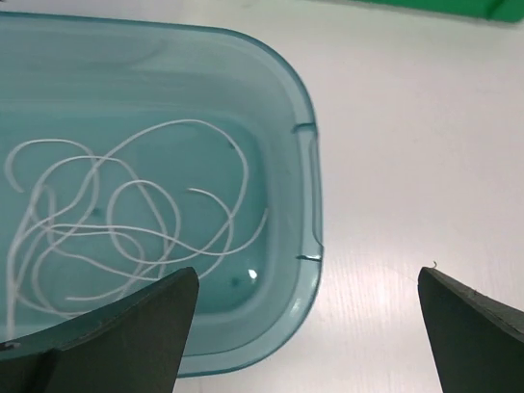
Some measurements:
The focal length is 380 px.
The lateral shift required before the jaws line up with the teal tray at (x=87, y=82) is 19.8 cm to the left.
The distance between the lens and the teal tray at (x=87, y=82) is 33.3 cm.
